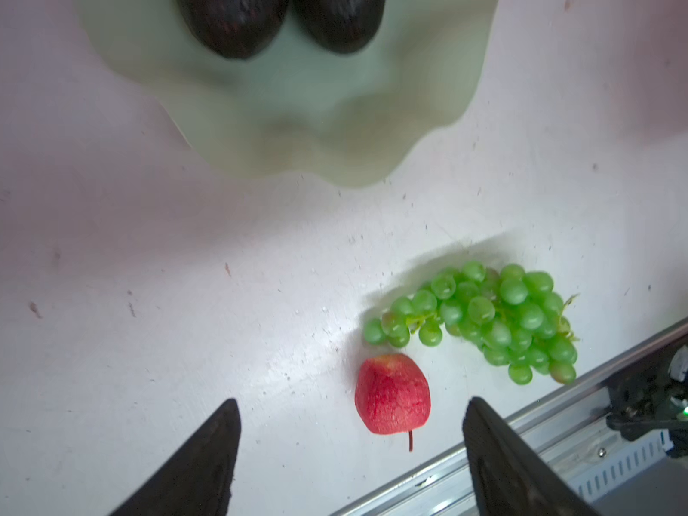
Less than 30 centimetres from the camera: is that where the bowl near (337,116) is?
yep
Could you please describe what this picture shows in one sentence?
Black gripper fingers are above a pale, marked surface with a red apple, a bunch of green grapes and a pale green bowl holding dark, rounded items.
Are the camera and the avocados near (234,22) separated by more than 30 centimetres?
nope
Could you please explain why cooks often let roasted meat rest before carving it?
Resting helps the meat keep more of its juices when it is cut.
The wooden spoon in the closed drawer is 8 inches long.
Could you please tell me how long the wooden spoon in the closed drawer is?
8 inches long
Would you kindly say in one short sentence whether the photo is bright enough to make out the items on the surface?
Yes, the photo is bright enough to see the items clearly.
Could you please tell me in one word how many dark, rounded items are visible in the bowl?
Two
